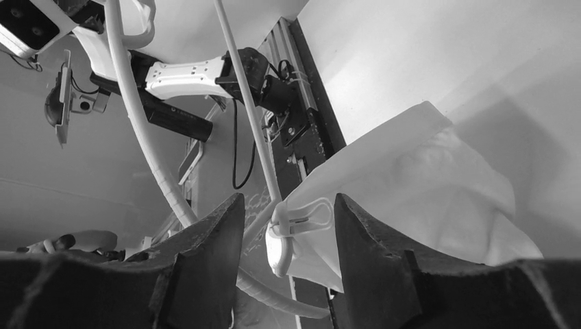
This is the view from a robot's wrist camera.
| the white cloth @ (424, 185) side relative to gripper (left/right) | Right |
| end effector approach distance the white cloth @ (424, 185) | 4.1 centimetres |
